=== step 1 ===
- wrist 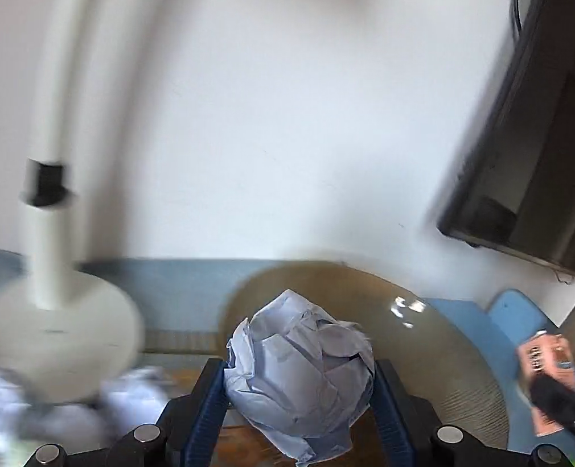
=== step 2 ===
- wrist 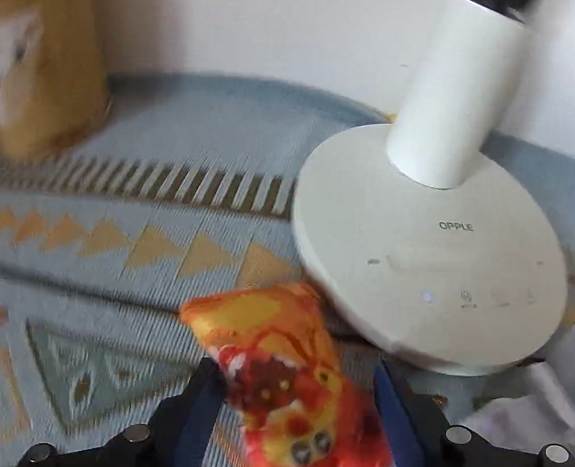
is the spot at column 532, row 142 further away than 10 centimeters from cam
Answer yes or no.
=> yes
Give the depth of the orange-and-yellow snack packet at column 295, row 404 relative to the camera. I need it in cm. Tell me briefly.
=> I'd estimate 10 centimeters.
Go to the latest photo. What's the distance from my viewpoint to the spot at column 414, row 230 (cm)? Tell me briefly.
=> I'd say 16 centimeters.
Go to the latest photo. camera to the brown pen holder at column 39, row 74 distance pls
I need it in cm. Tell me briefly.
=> 15 centimeters from the camera.
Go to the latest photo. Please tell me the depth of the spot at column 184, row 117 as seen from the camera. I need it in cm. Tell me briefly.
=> Approximately 23 centimeters.
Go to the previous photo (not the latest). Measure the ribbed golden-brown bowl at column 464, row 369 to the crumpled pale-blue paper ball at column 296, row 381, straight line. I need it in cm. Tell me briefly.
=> Roughly 29 centimeters.
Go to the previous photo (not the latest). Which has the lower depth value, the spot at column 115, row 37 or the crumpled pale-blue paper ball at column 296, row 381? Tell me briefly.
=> Should be the crumpled pale-blue paper ball at column 296, row 381.
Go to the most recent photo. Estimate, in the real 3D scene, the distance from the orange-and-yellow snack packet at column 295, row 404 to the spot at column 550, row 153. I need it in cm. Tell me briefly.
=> Just about 27 centimeters.
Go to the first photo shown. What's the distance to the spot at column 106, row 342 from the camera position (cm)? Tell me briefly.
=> Estimated at 26 centimeters.
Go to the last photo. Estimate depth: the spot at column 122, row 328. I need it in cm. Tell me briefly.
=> 13 centimeters.
